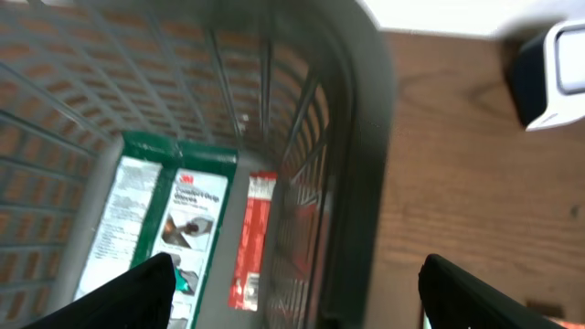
In the image from the wrist camera, what shift lines the gripper up on the narrow red packet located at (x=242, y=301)? Use a full sentence.
Answer: You point straight at the narrow red packet after moving 6 centimeters to the left and 21 centimeters down.
how far do I still have to push forward to be even with the narrow red packet
Use a full sentence.
Answer: The approach-axis offset between the TCP and the narrow red packet is 16 centimeters.
